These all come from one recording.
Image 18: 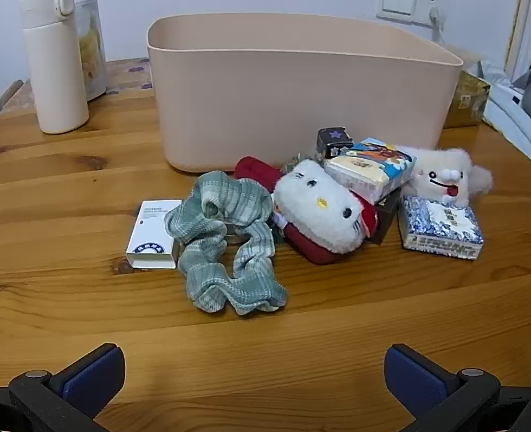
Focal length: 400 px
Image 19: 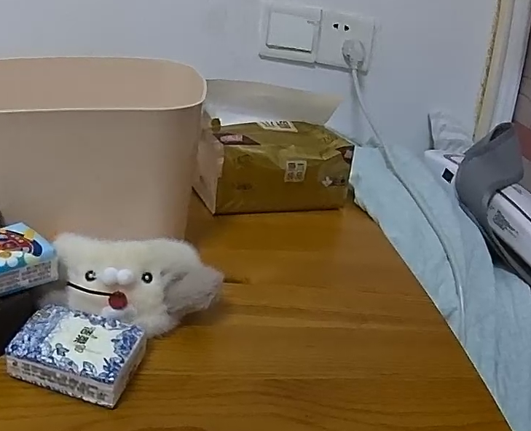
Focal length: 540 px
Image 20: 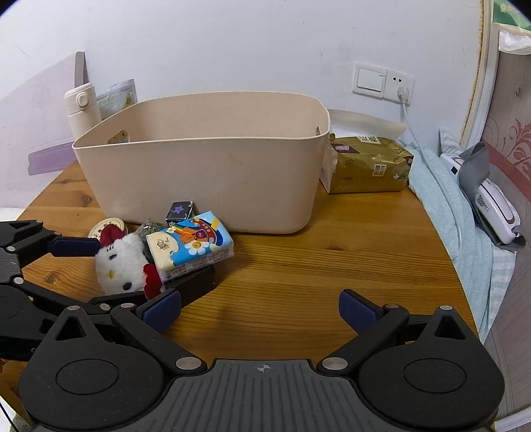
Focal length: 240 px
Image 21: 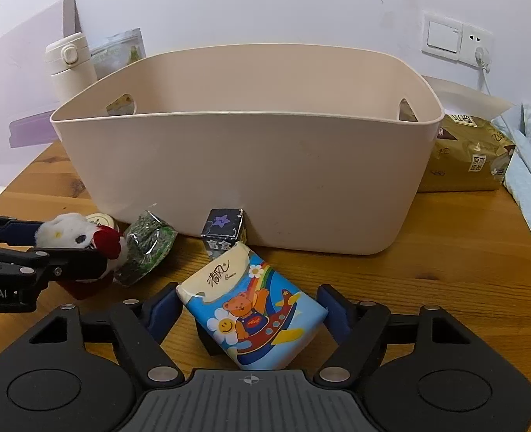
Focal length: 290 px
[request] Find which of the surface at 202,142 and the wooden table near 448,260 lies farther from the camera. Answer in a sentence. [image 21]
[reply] The wooden table near 448,260 is the more distant one.
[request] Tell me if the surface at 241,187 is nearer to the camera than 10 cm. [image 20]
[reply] No
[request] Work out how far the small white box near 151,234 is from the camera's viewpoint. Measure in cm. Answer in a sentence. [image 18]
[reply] It's roughly 27.1 cm from the lens.
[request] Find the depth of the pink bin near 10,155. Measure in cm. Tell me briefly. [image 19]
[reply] Around 30.3 cm.
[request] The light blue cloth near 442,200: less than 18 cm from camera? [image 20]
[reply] No
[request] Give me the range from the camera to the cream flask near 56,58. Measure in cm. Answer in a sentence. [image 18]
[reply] It's 37.9 cm away.
